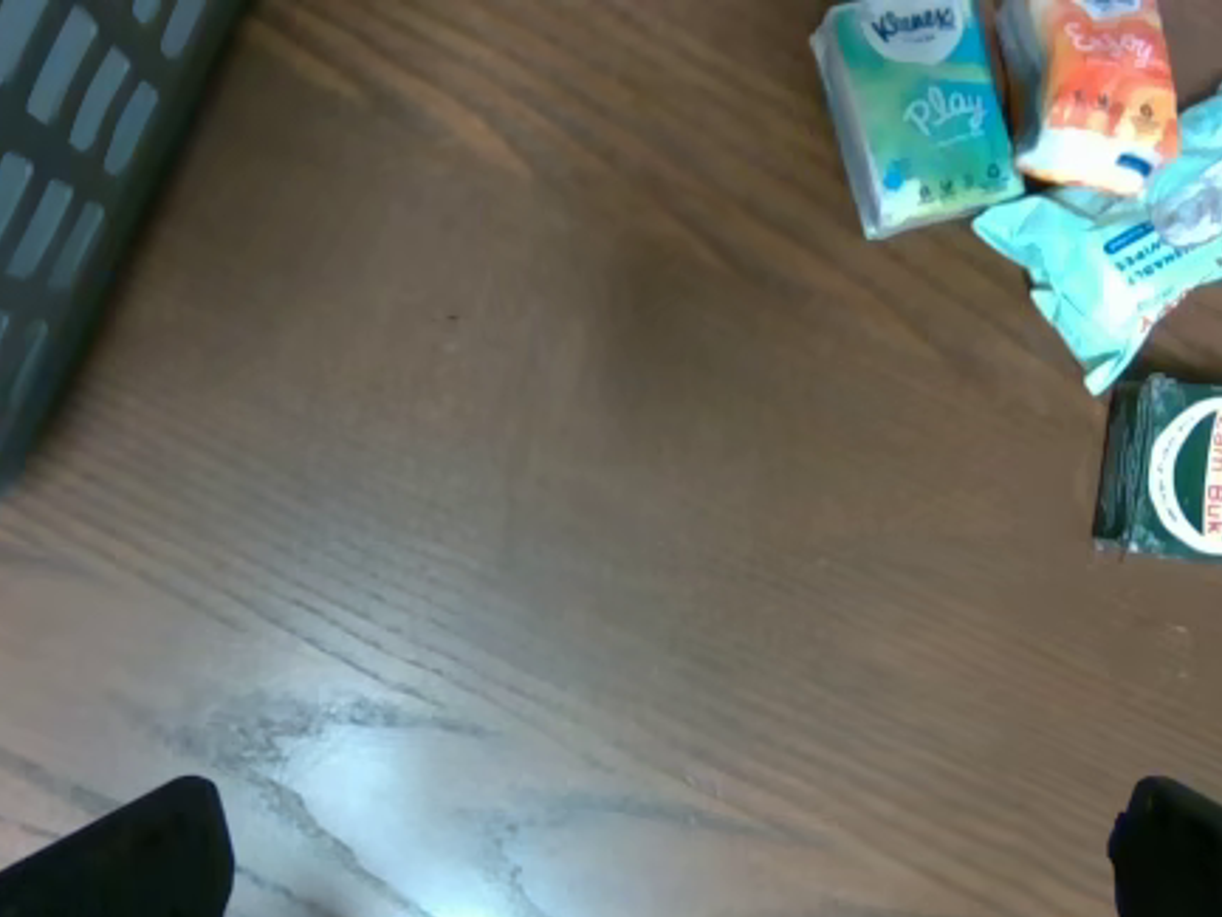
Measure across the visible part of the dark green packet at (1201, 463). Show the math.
Physical size ≈ 6.1 cm
Edges: (1188, 557), (1212, 387)
Size in the image = √((1212 - 1188)² + (557 - 387)²) = 172 px
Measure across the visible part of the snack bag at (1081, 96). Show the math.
Physical size ≈ 4.7 cm
Edges: (1017, 102), (1172, 89)
Size in the image = √((1172 - 1017)² + (102 - 89)²) = 156 px
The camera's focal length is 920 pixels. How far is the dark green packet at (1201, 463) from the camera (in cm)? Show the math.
Depth = focal length × physical size / size in the image = 920 × 6.1 / 172 = 32.6 cm
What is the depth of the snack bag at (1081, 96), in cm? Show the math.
Depth = focal length × physical size / size in the image = 920 × 4.7 / 156 = 27.7 cm
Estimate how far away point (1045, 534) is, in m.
0.340
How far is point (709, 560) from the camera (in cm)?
32.5
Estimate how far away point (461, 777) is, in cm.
31.7
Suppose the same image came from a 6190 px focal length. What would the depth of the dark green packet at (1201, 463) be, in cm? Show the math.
Depth = focal length × physical size / size in the image = 6190 × 6.1 / 172 = 219.5 cm
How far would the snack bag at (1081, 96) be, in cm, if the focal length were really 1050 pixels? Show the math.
Depth = focal length × physical size / size in the image = 1050 × 4.7 / 156 = 31.6 cm
